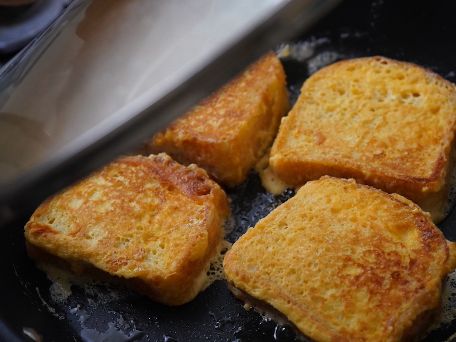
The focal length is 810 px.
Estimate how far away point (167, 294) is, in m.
0.387
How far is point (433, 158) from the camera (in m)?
0.412
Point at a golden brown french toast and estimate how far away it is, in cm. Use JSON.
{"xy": [136, 227], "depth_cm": 40.3}
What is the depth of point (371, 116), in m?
0.438
